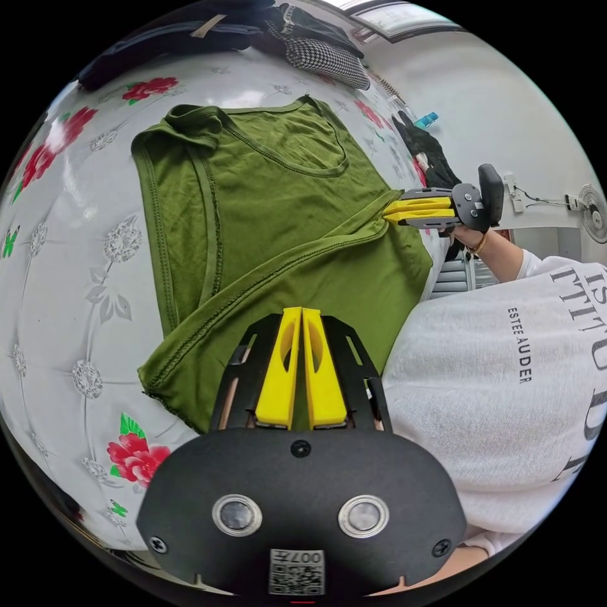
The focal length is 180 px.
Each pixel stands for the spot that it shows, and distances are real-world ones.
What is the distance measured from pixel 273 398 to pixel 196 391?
9.3 cm

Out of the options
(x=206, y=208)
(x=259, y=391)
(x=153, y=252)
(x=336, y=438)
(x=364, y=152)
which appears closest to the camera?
(x=336, y=438)

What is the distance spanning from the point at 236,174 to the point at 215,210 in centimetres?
4.7

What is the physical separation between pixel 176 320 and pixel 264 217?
12.0cm

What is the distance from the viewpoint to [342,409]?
0.062m

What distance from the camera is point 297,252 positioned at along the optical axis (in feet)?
0.569

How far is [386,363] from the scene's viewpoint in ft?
0.856

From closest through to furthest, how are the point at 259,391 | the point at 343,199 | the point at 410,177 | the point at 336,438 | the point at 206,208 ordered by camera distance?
the point at 336,438, the point at 259,391, the point at 206,208, the point at 343,199, the point at 410,177

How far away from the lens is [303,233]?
185 mm

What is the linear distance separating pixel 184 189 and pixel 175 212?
0.025 metres

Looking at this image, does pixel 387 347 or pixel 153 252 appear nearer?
pixel 153 252

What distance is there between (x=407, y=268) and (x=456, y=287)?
1573 millimetres

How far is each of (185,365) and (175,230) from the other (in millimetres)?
106

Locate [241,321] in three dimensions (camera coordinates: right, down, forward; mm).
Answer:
(-53, 15, 148)

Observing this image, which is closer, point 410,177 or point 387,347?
point 387,347

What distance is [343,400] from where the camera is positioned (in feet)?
0.218

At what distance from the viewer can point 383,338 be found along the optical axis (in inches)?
10.17

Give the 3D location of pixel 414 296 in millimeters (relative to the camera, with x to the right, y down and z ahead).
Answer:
(222, -15, 323)

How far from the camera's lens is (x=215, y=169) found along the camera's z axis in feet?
0.432

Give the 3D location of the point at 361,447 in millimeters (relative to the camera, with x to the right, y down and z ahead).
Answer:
(18, 45, 44)

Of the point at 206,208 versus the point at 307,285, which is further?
the point at 307,285

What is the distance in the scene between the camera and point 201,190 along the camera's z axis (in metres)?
0.128

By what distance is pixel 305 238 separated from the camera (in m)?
0.186
